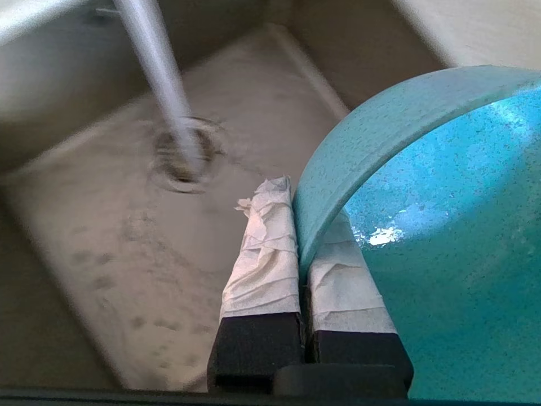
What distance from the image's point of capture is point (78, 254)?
19.18 inches

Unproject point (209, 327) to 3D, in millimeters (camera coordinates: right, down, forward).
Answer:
(-83, 167, 488)

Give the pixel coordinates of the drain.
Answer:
(185, 155)

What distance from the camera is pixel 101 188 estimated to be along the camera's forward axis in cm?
51.0

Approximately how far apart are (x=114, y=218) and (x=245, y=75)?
0.293 metres

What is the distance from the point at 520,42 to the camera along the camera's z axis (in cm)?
36.4

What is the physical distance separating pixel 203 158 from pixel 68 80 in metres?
0.198

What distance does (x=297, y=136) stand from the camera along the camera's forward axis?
56.1cm

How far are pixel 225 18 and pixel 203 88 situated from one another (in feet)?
0.341

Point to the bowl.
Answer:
(457, 236)

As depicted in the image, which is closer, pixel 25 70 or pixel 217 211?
pixel 25 70

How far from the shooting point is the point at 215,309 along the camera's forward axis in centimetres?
49.4

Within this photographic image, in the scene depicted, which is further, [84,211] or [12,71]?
[84,211]

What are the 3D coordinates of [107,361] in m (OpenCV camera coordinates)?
(-0.213, 0.206, 0.462)

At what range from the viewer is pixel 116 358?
466mm

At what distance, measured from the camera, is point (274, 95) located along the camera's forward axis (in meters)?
0.570

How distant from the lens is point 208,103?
555mm

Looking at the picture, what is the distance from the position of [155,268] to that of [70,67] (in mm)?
268
